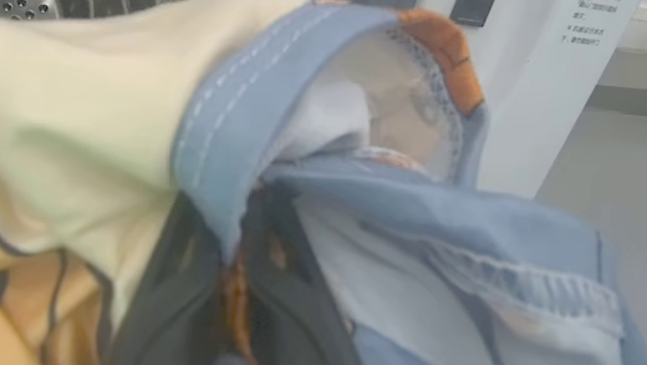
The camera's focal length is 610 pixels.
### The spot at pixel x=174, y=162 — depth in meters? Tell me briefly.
The camera sees the spot at pixel x=174, y=162 at a depth of 0.082 m.

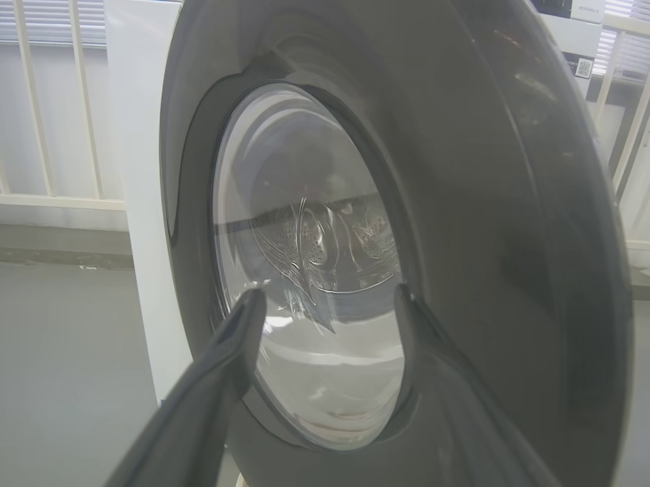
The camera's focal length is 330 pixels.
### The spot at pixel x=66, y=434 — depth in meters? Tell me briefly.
The camera sees the spot at pixel x=66, y=434 at a depth of 0.625 m.

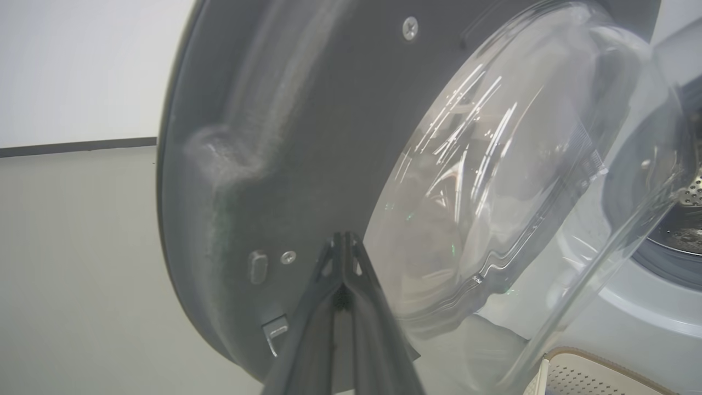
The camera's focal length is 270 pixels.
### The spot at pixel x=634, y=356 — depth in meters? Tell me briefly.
The camera sees the spot at pixel x=634, y=356 at a depth of 0.452 m.

